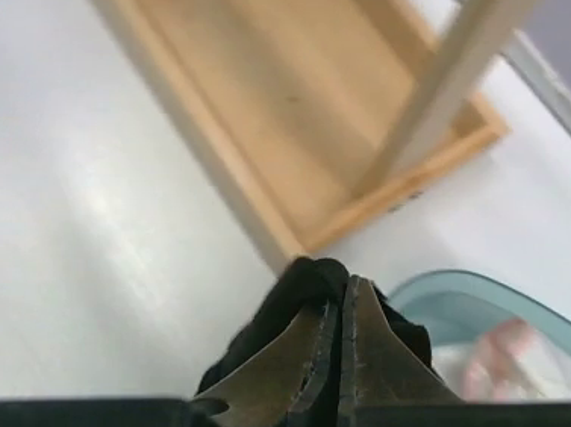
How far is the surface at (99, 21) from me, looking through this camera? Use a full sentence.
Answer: Relative to the camera, the surface at (99, 21) sits at a depth of 0.550 m.
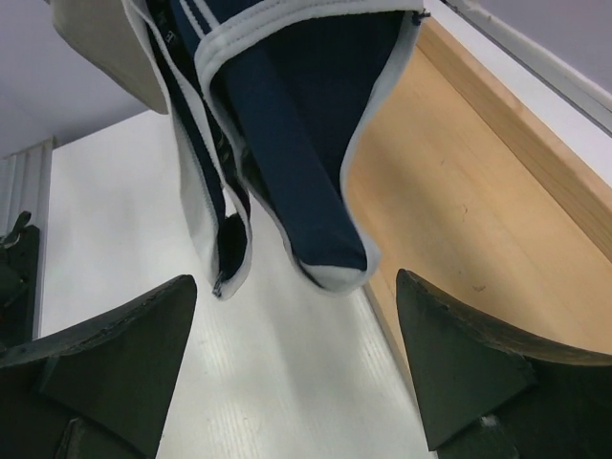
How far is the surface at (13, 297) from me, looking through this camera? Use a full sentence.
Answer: Relative to the camera, the surface at (13, 297) sits at a depth of 0.457 m.
